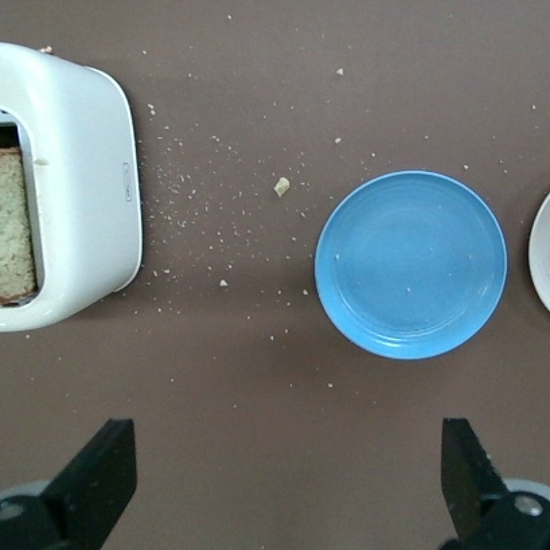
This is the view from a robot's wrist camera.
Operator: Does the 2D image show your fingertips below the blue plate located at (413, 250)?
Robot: yes
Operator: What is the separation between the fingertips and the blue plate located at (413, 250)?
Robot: roughly 0.405 metres
